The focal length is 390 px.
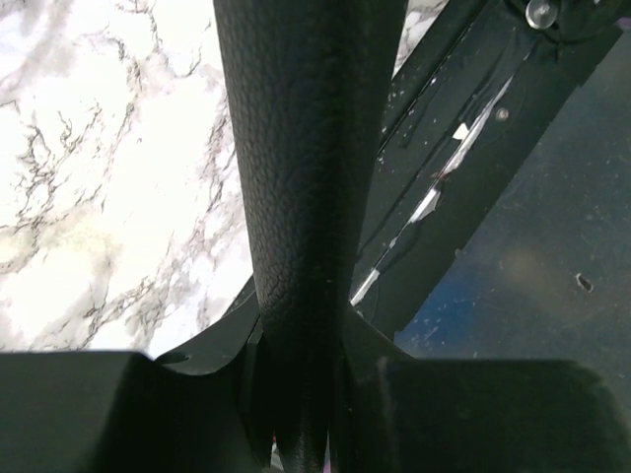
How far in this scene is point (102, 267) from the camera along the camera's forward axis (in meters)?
0.35

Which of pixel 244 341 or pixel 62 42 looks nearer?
pixel 244 341

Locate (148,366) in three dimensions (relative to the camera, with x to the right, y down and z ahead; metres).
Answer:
(-0.015, 0.011, 0.034)

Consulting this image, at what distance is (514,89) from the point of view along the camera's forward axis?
0.37 meters

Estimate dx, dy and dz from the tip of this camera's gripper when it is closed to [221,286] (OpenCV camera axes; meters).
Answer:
(-0.085, 0.024, 0.215)

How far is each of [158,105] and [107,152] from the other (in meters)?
0.06

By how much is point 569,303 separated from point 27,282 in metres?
0.53

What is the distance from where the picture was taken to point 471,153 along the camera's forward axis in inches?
14.64

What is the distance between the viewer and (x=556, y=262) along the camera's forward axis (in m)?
0.40

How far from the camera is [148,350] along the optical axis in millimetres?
364

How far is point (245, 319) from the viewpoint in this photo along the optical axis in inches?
3.89

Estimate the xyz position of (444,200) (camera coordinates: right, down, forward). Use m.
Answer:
(0.123, -0.040, 0.375)

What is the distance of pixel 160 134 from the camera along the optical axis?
34.0 centimetres

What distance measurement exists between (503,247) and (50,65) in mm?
446

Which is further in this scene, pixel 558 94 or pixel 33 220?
pixel 558 94

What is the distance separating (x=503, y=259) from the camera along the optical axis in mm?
390

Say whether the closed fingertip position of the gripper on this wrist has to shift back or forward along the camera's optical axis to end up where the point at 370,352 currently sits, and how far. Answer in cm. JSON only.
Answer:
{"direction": "back", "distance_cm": 6.9}

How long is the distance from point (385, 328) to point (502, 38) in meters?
0.30

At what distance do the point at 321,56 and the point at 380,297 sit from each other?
35.0 centimetres

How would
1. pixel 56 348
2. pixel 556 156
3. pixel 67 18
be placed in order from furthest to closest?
pixel 556 156, pixel 56 348, pixel 67 18

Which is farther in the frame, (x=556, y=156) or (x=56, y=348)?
(x=556, y=156)

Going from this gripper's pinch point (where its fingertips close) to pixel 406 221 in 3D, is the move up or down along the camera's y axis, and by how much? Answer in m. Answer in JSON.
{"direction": "up", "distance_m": 0.038}

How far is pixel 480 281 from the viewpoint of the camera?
0.39 m

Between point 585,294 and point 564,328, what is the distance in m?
0.04

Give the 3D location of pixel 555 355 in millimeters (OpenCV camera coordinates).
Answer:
(254, 122, 408)

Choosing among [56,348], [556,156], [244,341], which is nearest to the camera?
[244,341]

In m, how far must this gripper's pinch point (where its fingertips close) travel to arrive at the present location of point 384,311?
0.25
